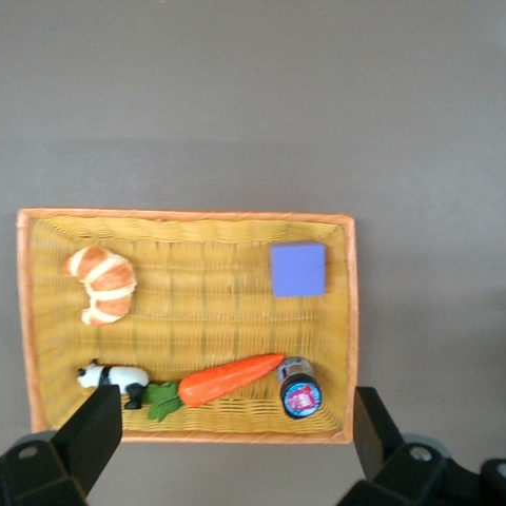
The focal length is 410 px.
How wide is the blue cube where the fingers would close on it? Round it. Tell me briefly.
In reality, the blue cube is 6cm wide.
